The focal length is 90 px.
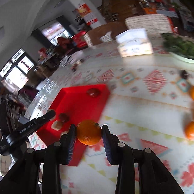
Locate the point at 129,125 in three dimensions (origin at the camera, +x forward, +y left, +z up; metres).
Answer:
(0.189, -0.075, -0.061)

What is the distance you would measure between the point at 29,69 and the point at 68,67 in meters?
4.903

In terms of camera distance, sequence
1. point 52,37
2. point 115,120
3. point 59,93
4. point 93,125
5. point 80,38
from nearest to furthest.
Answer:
point 93,125, point 115,120, point 59,93, point 80,38, point 52,37

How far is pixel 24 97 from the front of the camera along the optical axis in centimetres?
96.1

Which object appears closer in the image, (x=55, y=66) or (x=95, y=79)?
(x=95, y=79)

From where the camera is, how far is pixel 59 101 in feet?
1.263

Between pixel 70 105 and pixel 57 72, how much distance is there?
0.528 meters

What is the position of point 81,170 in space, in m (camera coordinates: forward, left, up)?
(0.164, 0.032, -0.171)

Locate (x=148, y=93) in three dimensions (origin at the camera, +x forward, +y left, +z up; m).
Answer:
(0.211, -0.134, 0.011)

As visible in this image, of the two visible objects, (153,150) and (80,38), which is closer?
(153,150)

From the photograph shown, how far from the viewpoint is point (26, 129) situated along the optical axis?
12.6cm

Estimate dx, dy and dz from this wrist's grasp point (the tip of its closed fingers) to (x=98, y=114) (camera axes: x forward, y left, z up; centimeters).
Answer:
(11.2, -1.6, -0.2)

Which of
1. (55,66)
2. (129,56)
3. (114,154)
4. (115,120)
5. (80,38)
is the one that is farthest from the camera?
(55,66)

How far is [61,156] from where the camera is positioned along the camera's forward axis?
6.0 cm

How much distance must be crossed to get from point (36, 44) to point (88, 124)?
6076mm

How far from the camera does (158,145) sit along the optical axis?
0.422ft

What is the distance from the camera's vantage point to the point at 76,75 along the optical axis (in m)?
0.488

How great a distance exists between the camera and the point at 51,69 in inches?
153.66

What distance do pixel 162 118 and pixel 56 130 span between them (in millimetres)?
321

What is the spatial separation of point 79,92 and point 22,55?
557.0 cm

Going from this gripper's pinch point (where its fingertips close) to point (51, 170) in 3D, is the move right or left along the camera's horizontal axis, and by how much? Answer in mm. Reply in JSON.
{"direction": "left", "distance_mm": 17}

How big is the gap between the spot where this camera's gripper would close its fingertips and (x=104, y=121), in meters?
0.107

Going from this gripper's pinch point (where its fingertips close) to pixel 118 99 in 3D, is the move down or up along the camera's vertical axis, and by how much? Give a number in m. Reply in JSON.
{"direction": "up", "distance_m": 0.039}

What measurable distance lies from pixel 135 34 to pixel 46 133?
0.534 m

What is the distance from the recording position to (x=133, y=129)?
178 mm

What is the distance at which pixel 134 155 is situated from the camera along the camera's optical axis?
0.063 metres

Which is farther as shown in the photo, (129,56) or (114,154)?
(129,56)
